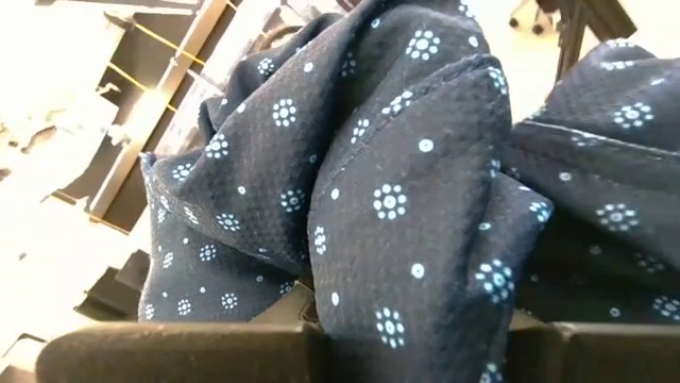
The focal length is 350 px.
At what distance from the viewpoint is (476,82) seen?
0.219 ft

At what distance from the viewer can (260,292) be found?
0.340 ft

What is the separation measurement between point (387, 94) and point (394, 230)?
0.100ft

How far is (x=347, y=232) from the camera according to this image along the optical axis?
7.1 centimetres

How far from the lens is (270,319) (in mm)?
59

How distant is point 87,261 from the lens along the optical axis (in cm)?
298.4

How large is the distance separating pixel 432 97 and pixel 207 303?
0.09 metres

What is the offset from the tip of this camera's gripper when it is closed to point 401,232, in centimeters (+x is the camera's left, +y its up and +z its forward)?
(-0.1, 1.2, -4.4)

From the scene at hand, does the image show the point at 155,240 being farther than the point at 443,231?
Yes

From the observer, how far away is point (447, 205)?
0.06 m

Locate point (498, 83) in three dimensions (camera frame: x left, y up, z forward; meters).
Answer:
(-0.031, 0.022, 0.067)

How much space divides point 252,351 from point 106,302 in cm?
377.6

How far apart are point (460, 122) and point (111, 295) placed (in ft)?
12.32

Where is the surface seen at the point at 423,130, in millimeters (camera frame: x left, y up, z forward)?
(-16, 13, 68)

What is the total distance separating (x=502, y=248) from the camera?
0.06 meters

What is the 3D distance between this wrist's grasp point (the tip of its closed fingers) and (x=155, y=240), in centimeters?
7.2

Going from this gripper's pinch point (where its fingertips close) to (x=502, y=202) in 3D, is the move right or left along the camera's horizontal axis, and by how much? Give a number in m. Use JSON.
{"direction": "right", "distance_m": 0.022}

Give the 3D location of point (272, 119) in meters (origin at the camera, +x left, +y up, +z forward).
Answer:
(0.018, 0.019, 0.087)

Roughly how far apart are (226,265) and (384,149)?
0.209 feet

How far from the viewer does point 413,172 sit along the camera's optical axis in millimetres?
68

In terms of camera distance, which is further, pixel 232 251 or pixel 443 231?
pixel 232 251

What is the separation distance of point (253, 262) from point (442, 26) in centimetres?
8.1

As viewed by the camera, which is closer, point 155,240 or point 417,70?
point 417,70

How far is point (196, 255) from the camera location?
4.22 inches

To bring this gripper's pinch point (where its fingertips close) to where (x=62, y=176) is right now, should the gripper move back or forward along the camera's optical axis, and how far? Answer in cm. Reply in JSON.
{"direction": "forward", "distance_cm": 272.9}
